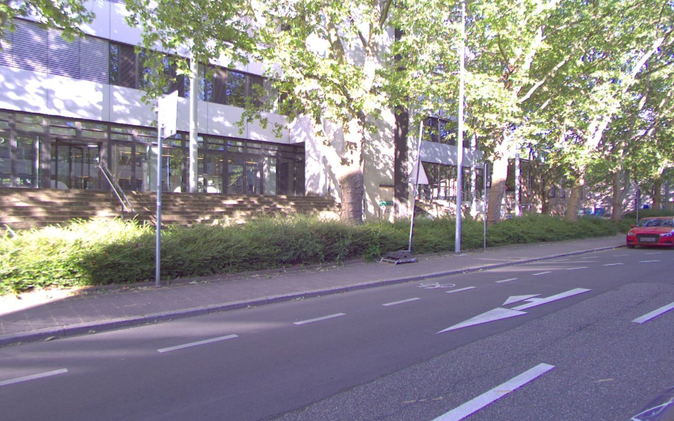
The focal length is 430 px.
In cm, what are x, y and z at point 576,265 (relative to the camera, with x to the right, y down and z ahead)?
(694, 153, 1310)

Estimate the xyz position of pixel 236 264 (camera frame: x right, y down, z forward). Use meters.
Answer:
(-2.27, 1.18, 9.46)

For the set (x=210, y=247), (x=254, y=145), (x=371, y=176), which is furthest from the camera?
(x=254, y=145)

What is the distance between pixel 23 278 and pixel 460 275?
9.33 m

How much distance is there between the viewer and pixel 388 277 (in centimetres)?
986

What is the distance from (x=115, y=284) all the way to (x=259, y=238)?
12.0ft

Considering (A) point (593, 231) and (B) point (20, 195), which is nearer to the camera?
(B) point (20, 195)

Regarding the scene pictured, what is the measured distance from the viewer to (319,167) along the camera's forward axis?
2428cm

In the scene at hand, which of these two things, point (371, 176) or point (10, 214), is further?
point (371, 176)

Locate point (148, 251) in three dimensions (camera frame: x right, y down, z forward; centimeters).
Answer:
(-378, 79, 828)

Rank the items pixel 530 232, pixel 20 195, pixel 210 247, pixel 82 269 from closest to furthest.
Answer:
pixel 82 269 → pixel 210 247 → pixel 20 195 → pixel 530 232

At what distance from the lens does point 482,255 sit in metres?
14.7

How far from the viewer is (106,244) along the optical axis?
7869mm

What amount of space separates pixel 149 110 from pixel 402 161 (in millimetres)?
14534

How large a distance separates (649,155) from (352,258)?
96.5ft

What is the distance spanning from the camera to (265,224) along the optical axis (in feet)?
36.2

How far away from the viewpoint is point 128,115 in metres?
19.6

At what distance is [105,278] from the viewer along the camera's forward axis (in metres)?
7.53

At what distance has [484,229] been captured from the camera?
1766 cm

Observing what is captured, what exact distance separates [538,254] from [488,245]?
176 centimetres

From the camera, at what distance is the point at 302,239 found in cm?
1062

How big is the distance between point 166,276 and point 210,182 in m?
18.7

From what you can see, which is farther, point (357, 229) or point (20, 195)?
point (20, 195)
